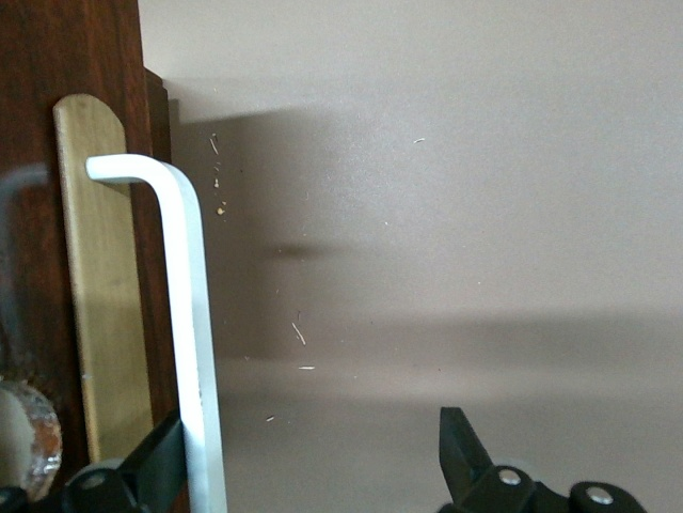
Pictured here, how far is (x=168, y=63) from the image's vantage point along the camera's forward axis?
11.24 inches

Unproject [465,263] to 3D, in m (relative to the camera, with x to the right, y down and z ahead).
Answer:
(0.076, 0.001, 0.258)

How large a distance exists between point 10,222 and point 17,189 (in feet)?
0.03

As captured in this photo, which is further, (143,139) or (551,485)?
(551,485)

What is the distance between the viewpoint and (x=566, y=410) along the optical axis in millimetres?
254

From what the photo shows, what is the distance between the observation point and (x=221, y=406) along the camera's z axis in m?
0.30

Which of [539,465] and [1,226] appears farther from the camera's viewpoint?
[539,465]

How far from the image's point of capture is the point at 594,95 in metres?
0.24

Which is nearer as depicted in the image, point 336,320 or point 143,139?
point 143,139

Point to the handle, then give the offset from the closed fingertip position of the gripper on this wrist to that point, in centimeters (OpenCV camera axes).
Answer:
(197, 353), offset (-3.6, -3.3, -3.3)

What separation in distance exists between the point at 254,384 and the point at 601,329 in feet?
0.75

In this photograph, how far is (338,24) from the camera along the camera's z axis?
0.26 metres

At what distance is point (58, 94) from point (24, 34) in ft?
0.06

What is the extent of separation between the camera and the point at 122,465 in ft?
0.38

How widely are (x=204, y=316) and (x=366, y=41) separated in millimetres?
208

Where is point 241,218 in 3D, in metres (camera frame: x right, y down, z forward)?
(-0.071, -0.029, 0.284)

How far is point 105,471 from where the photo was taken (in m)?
0.11

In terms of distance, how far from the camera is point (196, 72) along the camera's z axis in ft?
0.93
